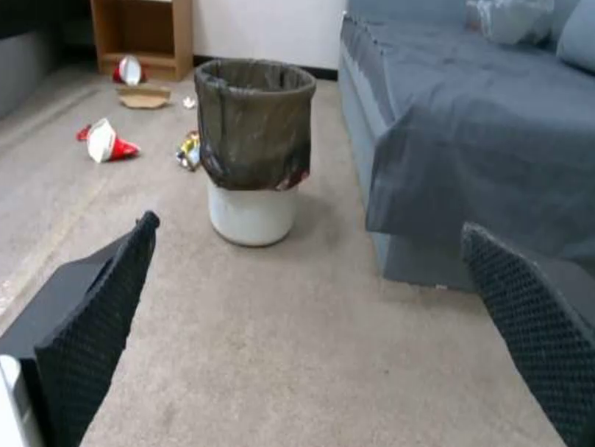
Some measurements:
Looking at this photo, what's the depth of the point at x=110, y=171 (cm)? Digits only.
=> 99.0
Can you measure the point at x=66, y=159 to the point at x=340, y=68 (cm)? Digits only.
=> 130.2
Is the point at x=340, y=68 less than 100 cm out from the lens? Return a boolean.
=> False
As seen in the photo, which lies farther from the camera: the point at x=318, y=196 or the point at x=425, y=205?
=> point at x=318, y=196
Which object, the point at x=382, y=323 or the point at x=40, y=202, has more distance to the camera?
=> point at x=40, y=202
